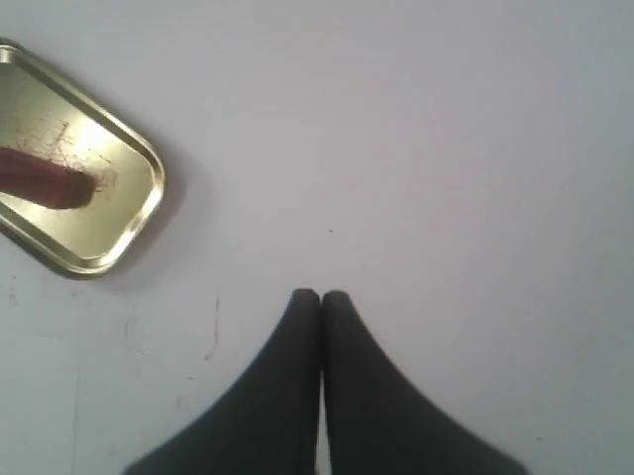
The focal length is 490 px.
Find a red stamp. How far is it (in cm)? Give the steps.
Pixel: (45, 182)
Edge pixels: (36, 203), (50, 161)
Span in pixels = √((50 − 36)² + (203 − 161)²) = 44 px
True span ≈ 2.3 cm
Depth = focal length × true span ÷ span in pixels = 490 × 2.3 ÷ 44 = 25.6 cm
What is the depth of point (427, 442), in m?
0.062
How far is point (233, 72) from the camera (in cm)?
26.6
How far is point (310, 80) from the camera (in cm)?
26.6
